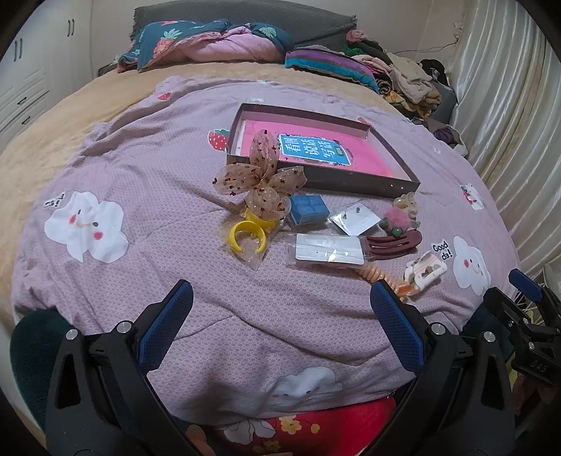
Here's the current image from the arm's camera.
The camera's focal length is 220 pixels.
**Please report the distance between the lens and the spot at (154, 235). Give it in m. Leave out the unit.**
0.205

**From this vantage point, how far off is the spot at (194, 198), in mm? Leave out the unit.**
242

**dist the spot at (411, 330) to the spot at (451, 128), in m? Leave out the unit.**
2.029

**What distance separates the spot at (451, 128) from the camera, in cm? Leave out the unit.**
126.1

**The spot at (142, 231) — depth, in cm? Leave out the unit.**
20.7

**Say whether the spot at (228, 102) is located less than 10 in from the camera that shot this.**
No.

